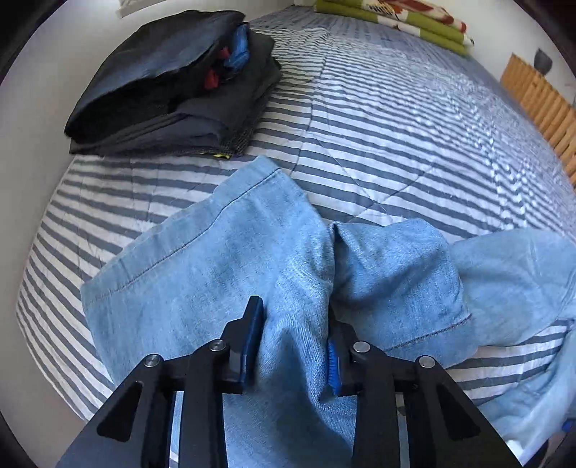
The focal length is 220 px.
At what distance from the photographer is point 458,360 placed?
0.11 meters

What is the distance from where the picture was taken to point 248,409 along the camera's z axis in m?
0.07

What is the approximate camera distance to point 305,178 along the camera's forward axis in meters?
0.21

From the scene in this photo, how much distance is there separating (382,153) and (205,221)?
209 millimetres

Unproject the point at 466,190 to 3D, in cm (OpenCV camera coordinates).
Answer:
(23.0, -7.0, 21.3)

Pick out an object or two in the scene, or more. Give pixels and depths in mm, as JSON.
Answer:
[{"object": "blue-and-white striped cover", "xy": [396, 126], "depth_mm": 252}]

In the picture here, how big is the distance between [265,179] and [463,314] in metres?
0.19

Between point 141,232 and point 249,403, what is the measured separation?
7.58 inches

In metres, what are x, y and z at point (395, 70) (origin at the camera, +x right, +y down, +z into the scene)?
(0.238, -0.388, 0.337)

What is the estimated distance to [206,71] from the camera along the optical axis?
15.1 centimetres

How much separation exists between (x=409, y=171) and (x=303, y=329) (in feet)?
0.74

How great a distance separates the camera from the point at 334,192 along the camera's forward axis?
20.8 cm

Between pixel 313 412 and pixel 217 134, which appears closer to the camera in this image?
pixel 313 412

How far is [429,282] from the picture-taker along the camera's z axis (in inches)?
5.02

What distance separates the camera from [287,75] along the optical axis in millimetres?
304

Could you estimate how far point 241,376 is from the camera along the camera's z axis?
0.212 ft

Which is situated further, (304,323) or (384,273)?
(384,273)

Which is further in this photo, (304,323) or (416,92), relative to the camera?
(416,92)
